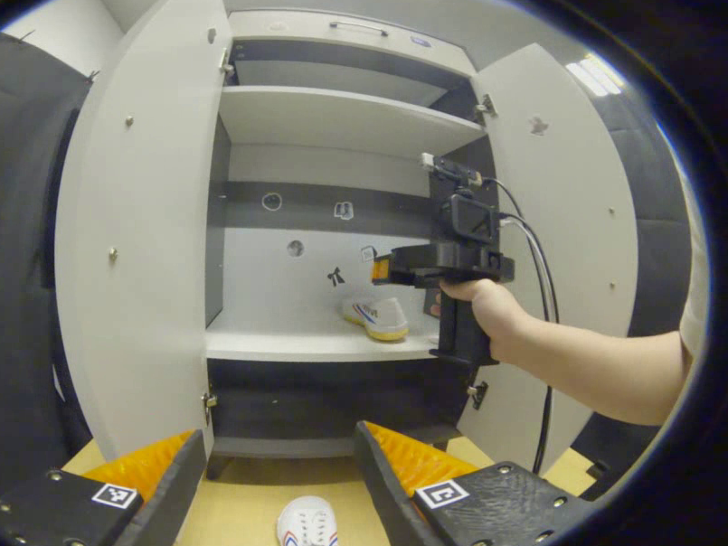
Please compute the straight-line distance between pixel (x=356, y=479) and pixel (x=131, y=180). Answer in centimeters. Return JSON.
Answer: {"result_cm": 61.4}
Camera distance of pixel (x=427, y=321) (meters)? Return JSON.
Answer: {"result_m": 0.630}
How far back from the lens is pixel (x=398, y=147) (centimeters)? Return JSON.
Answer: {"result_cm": 59.6}
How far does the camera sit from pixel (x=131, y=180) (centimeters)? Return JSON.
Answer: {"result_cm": 13.4}
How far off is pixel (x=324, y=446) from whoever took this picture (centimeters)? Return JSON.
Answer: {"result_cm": 41.4}
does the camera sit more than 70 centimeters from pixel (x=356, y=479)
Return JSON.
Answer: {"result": false}
